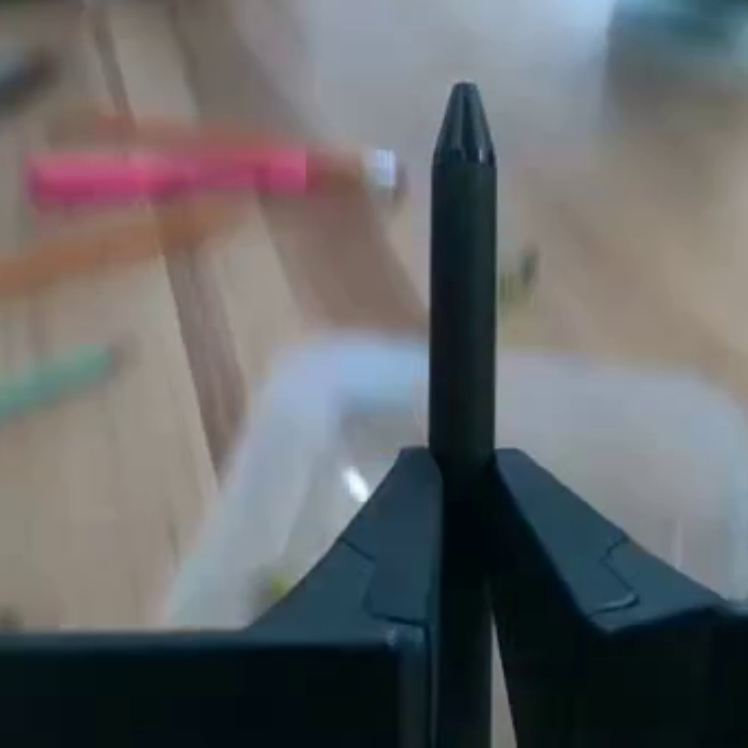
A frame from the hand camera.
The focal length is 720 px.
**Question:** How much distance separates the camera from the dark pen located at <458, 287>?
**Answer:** 0.097m

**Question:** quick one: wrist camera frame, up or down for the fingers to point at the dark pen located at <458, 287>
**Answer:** up

